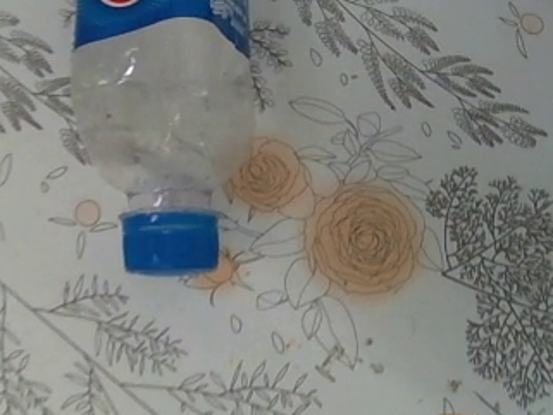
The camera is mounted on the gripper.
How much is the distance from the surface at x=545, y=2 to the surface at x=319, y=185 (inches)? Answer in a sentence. It comes to 4.4 inches.
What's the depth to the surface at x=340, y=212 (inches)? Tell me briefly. Depth: 9.7 inches.
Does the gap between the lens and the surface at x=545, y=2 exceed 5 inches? Yep
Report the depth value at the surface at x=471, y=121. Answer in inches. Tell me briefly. 10.2 inches from the camera.
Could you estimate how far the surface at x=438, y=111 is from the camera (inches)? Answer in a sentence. I'd estimate 10.2 inches.
